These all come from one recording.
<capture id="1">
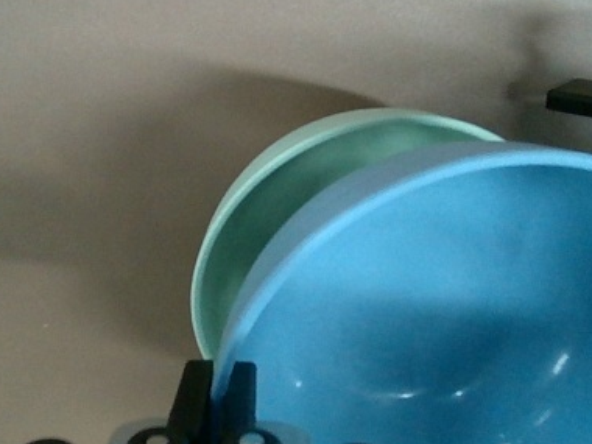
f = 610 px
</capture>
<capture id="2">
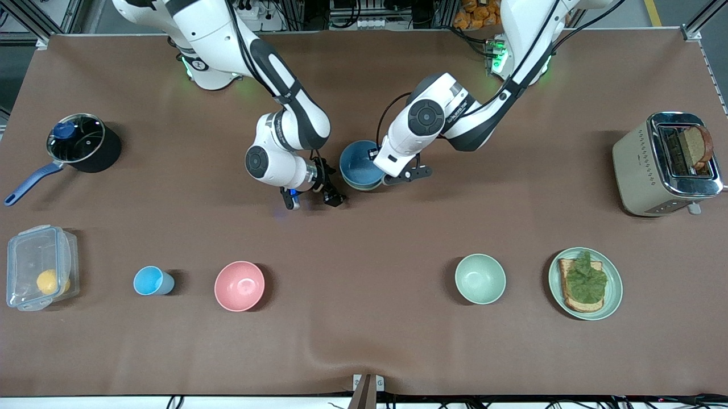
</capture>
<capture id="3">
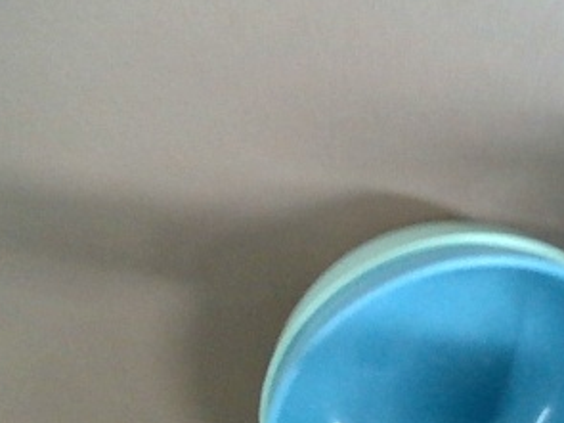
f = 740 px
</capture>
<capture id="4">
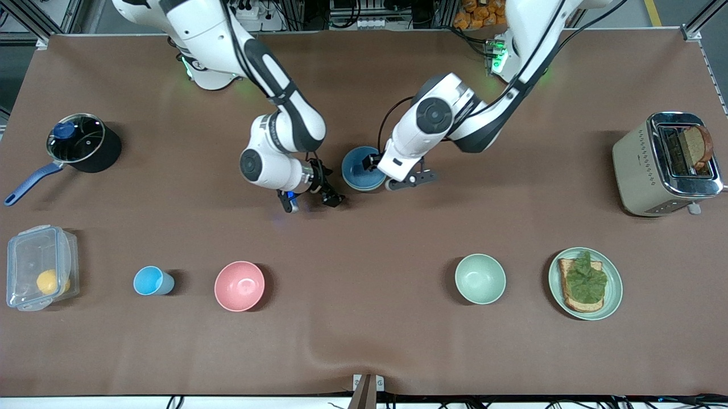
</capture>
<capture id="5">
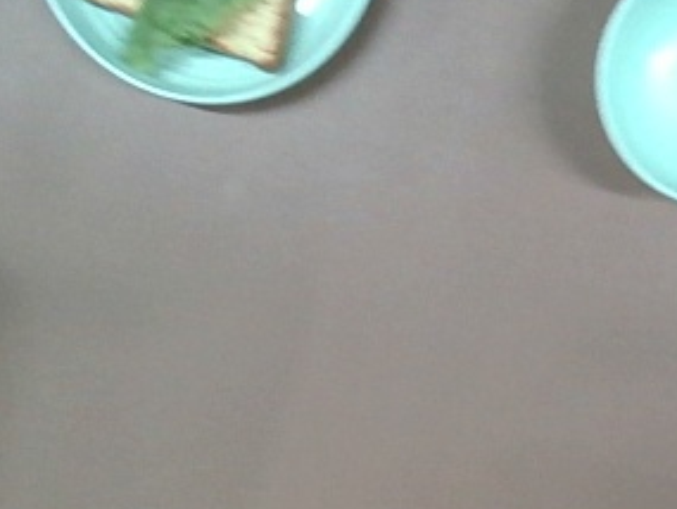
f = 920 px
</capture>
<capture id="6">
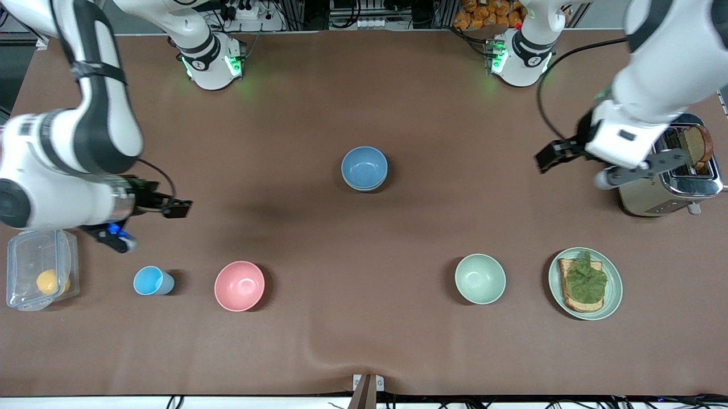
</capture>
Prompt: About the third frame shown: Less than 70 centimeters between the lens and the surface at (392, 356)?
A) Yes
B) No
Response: A

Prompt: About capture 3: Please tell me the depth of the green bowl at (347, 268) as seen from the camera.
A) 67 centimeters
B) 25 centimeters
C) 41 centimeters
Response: B

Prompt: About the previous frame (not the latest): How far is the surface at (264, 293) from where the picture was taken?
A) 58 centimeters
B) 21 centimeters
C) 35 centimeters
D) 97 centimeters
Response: A

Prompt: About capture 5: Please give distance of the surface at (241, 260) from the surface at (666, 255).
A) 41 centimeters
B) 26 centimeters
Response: B

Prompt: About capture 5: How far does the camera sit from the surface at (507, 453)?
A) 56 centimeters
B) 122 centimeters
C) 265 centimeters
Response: A

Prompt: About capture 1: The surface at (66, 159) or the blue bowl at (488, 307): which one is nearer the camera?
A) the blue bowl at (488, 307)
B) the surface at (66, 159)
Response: A

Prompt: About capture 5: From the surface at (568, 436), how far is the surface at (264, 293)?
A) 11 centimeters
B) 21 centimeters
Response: B

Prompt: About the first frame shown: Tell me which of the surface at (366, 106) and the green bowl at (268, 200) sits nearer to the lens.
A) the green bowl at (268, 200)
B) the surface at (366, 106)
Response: A

